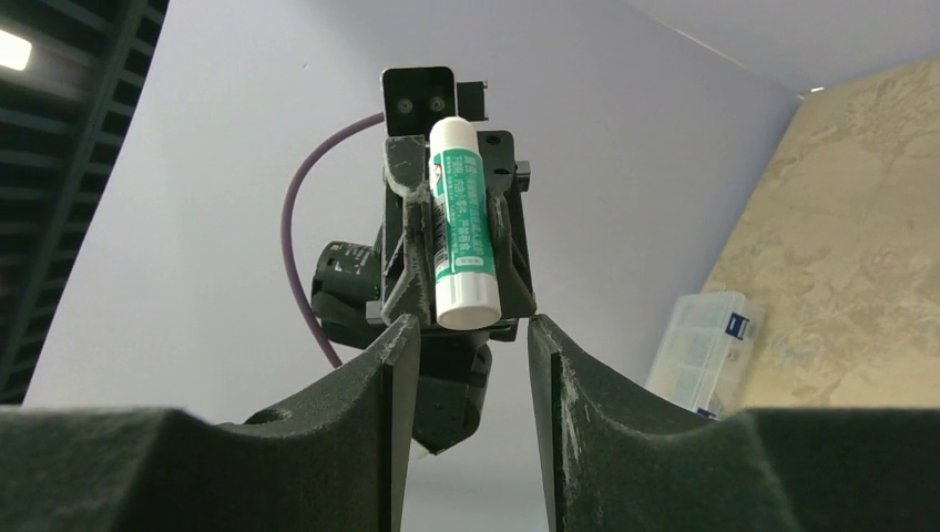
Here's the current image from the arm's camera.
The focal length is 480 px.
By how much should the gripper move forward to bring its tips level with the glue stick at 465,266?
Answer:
0.7 inches
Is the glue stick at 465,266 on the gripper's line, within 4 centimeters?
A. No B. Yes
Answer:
B. Yes
